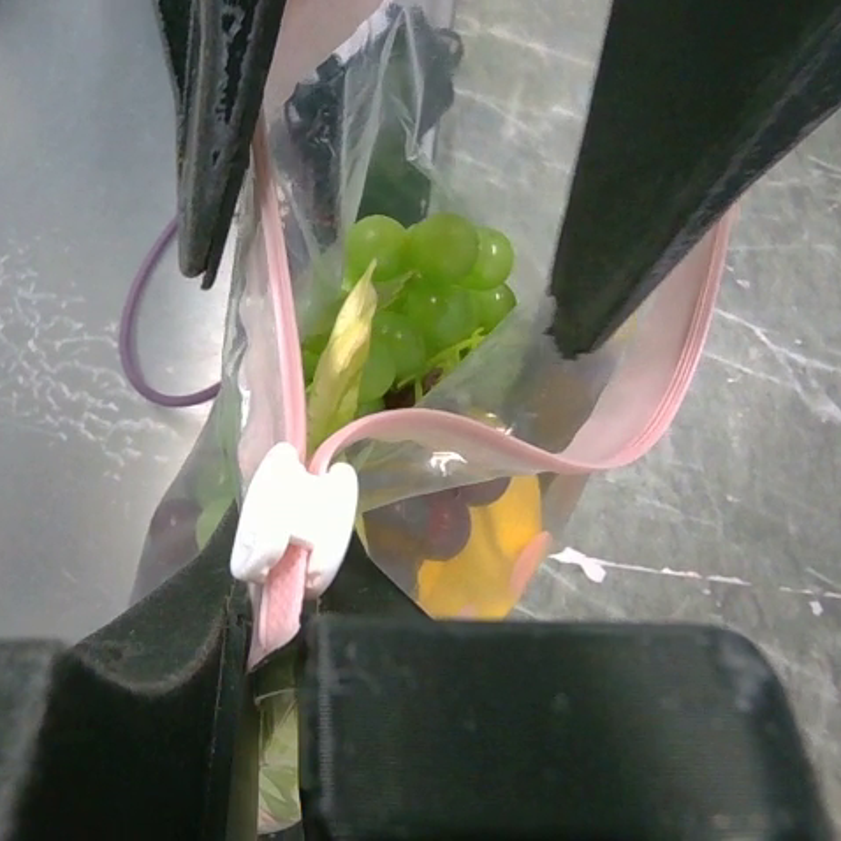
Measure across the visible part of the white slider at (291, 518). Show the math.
Physical size: about 1.2 cm
Opposite edges: (244, 506), (351, 535)
Size in pixels = sqrt((351 - 244)^2 + (535 - 506)^2) = 111 px
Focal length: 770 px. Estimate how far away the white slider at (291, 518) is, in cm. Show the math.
Depth = focal length * physical size / size in pixels = 770 * 1.2 / 111 = 8.3 cm
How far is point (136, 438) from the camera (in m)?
0.511
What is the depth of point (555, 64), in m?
0.554
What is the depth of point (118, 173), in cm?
56.8
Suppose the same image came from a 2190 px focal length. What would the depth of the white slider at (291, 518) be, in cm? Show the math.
Depth = focal length * physical size / size in pixels = 2190 * 1.2 / 111 = 23.7 cm
